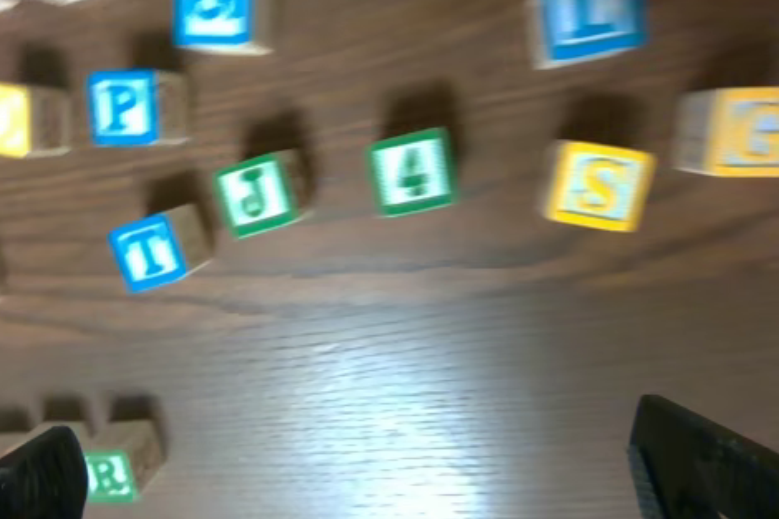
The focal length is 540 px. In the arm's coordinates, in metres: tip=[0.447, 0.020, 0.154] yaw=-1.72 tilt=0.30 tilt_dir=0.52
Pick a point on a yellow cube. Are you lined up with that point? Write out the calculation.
Yellow cube: pixel (748, 125)
Spot straight below the gripper: (407, 270)
Gap right in the picture ≈ 0.118 m
Gap up in the picture ≈ 0.063 m
Picture right, in the arm's axes = (cos(yaw), sin(yaw)) = (cos(-1.72), sin(-1.72)) = (-0.149, -0.989)
Picture up, in the arm's axes = (-sin(yaw), cos(yaw)) = (0.989, -0.149)
Move = gap right × picture right + gap up × picture up = 0.118 × (-0.149, -0.989) + 0.063 × (0.989, -0.149) = (0.045, -0.126) m
Target = tip + move = (0.447, 0.020) + (0.045, -0.126) = (0.492, -0.106) m
Distance to move = √(0.045² + (-0.126)²) = 0.134 m
Lined up (within 0.02 m)? 0.134 ≥ 0.02, so no
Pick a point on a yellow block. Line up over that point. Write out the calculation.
Yellow block: pixel (604, 173)
Spot straight below the gripper: (407, 270)
Gap right in the picture ≈ 0.073 m
Gap up in the picture ≈ 0.046 m
Picture right, in the arm's axes = (cos(yaw), sin(yaw)) = (cos(-1.72), sin(-1.72)) = (-0.149, -0.989)
Picture up, in the arm's axes = (-sin(yaw), cos(yaw)) = (0.989, -0.149)
Move = gap right × picture right + gap up × picture up = 0.073 × (-0.149, -0.989) + 0.046 × (0.989, -0.149) = (0.035, -0.079) m
Target = tip + move = (0.447, 0.020) + (0.035, -0.079) = (0.482, -0.059) m
Distance to move = √(0.035² + (-0.079)²) = 0.086 m
Already lined up (within 0.02 m)? 0.086 ≥ 0.02, so no
